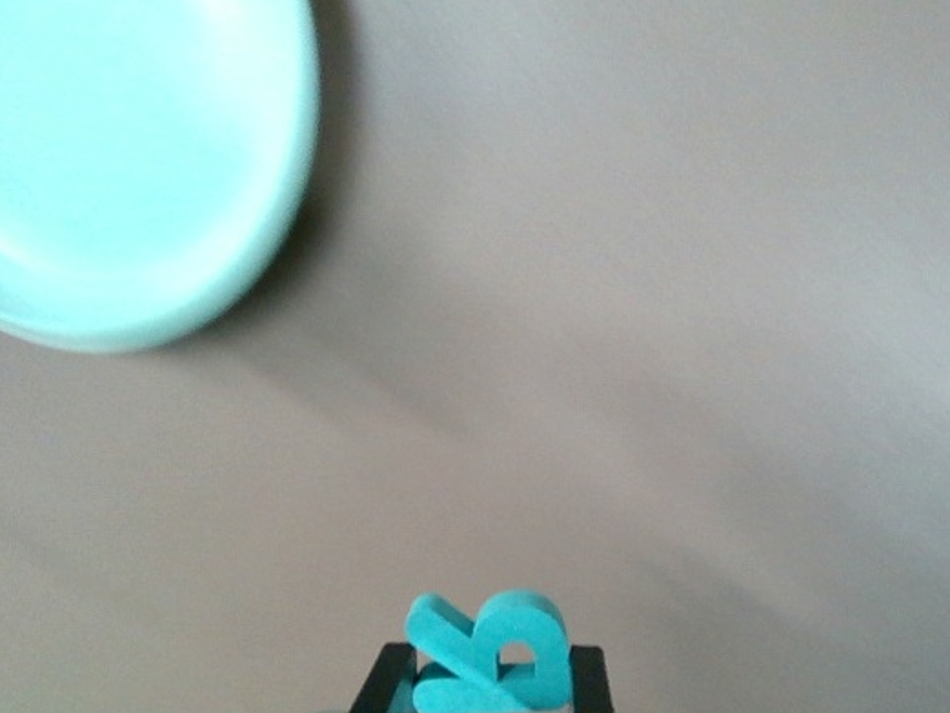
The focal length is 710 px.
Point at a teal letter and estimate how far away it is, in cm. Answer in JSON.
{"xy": [488, 653], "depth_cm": 14.8}
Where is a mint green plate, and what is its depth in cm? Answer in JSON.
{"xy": [121, 160], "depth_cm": 26.0}
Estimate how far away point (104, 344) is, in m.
0.263
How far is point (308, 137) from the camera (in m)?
0.229
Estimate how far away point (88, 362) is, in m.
0.295
